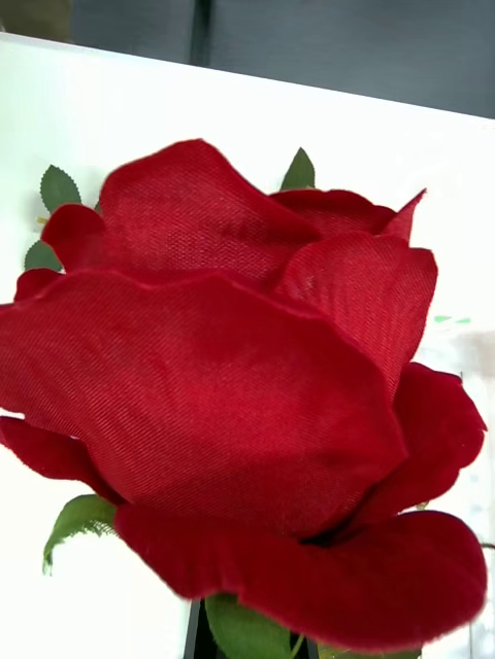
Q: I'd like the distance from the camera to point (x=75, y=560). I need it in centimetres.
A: The z-distance from the camera to point (x=75, y=560) is 31.4 cm.
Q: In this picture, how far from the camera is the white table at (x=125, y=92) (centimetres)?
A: The camera is separated from the white table at (x=125, y=92) by 36.1 cm.
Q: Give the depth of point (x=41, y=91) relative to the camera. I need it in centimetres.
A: From the viewpoint of this photo, point (x=41, y=91) is 35.0 cm away.
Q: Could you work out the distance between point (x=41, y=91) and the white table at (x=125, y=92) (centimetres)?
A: In the real scene, point (x=41, y=91) and the white table at (x=125, y=92) are separated by 7.1 cm, point to point.
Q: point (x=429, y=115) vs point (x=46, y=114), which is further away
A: Comparing point (x=429, y=115) with point (x=46, y=114), the object at greater depth is point (x=429, y=115).
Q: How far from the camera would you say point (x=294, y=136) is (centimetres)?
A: Along the camera's viewing axis, point (x=294, y=136) is 37.9 cm out.
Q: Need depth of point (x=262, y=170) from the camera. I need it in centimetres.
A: From where the picture was taken, point (x=262, y=170) is about 37.1 cm away.
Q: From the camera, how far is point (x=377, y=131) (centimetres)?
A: Measured from the camera, point (x=377, y=131) is 39.2 cm away.
